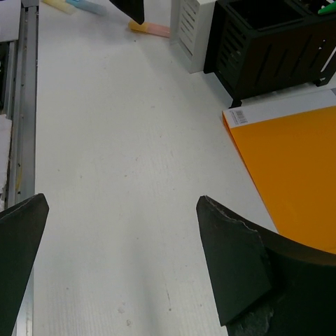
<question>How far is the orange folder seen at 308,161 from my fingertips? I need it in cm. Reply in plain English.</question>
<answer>The gap from the gripper tips to the orange folder seen at 308,161 is around 35.5cm.</answer>
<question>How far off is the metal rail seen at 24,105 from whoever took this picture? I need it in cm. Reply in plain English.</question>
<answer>The distance between the lens and the metal rail seen at 24,105 is 50.1cm.</answer>
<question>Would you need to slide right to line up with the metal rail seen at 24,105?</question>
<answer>No</answer>
